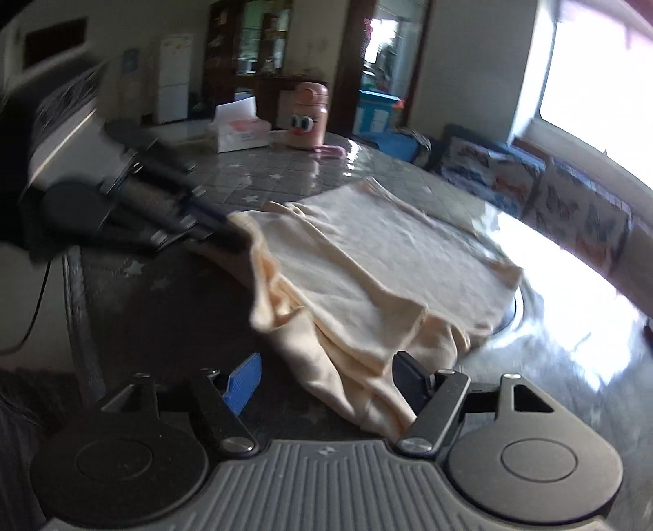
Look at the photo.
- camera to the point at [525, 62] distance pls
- about 120.5 cm
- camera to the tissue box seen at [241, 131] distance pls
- about 53.5 cm
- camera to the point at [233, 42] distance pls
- about 318.5 cm
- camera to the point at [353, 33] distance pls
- about 198.7 cm
